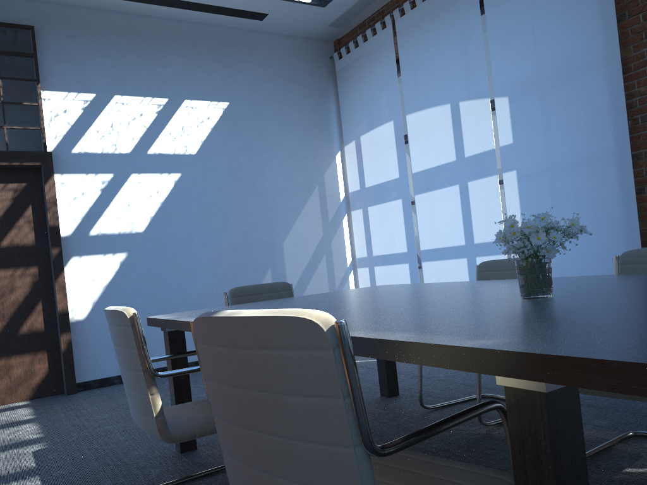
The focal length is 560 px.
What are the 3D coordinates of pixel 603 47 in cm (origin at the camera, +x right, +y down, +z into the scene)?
(215, -167, 431)

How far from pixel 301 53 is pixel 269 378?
6.81 m

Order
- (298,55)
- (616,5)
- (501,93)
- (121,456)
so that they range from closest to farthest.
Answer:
(121,456), (616,5), (501,93), (298,55)

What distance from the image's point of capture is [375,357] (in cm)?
137

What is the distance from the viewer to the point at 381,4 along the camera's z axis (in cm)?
659

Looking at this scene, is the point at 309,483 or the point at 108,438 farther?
the point at 108,438

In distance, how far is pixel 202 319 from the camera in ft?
4.31

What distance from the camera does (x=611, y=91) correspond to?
4.28 meters

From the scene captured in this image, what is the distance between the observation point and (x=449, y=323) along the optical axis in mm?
1517

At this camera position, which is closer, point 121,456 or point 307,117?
point 121,456

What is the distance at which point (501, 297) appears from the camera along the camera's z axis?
214cm

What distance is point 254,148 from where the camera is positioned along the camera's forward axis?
6.85m

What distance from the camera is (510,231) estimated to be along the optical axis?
6.16 ft

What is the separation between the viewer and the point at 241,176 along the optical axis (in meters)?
6.74

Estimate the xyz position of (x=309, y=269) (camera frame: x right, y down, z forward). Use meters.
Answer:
(-0.18, 0.06, 7.15)

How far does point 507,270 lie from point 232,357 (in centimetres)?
275

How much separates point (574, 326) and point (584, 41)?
4.03 meters

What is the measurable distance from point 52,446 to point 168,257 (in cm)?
282

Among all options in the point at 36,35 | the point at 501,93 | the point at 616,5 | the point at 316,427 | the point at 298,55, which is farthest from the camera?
the point at 298,55

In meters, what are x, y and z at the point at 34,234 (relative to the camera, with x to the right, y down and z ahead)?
(-2.90, -0.30, 5.61)

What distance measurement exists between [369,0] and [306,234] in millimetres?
2852

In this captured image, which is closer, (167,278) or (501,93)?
(501,93)

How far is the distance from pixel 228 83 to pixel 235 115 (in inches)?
15.3
